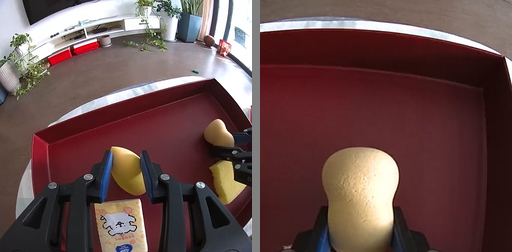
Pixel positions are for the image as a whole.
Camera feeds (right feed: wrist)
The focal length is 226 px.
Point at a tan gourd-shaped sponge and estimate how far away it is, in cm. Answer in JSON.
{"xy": [361, 188], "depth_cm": 9.9}
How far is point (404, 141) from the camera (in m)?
0.145
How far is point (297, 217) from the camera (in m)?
0.135
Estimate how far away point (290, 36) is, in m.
0.140
